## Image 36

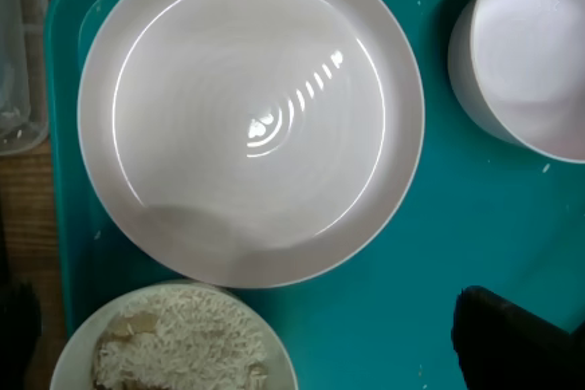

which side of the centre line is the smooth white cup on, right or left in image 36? Right.
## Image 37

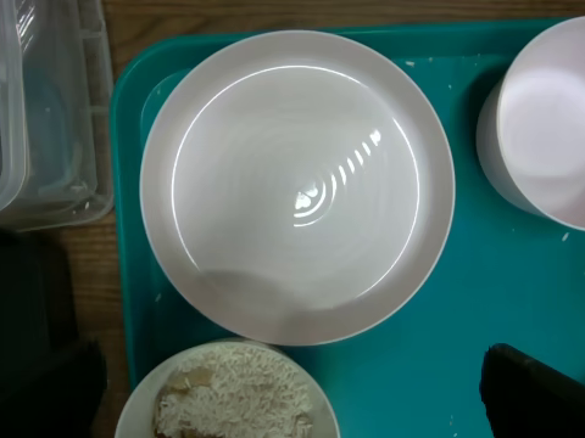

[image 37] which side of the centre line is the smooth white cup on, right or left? Right.
